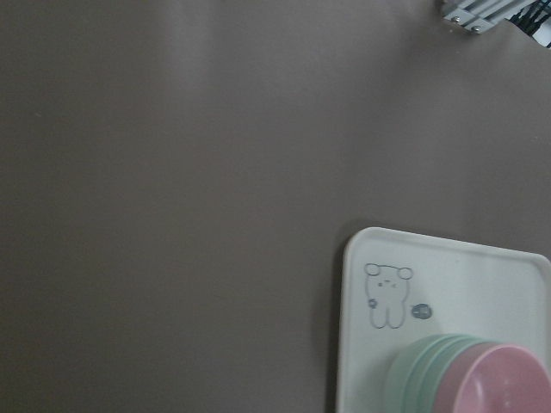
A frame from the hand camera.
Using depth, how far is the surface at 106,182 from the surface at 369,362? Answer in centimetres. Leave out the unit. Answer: 29.1
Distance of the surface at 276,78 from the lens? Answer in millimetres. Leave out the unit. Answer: 379
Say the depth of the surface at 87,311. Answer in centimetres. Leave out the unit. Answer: 29.9
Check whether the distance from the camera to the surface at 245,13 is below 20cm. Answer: No
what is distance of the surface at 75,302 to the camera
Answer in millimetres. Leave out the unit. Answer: 297
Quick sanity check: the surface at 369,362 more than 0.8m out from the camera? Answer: No
